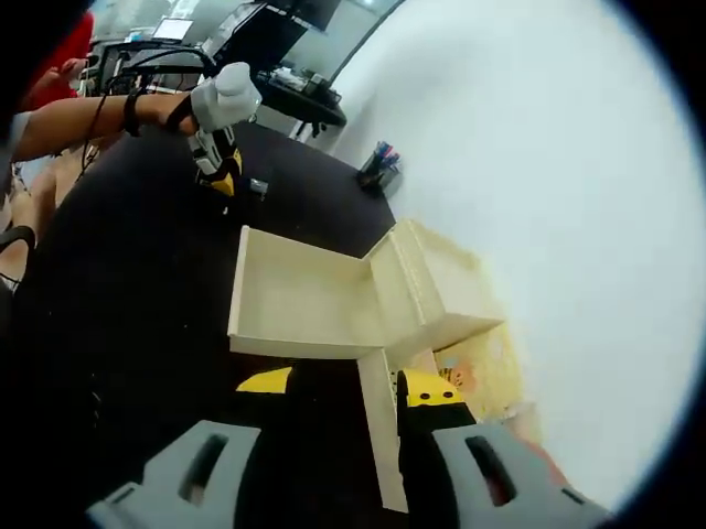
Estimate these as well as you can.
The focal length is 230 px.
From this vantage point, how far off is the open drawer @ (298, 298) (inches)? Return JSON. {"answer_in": 11.5}
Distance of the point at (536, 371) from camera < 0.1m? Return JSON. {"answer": false}
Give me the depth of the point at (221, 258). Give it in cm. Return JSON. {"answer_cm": 25.9}
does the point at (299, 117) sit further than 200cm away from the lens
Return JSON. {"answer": false}
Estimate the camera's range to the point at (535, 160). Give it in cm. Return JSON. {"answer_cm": 30.1}
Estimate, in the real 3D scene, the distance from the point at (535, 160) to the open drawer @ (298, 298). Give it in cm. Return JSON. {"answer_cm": 47.7}
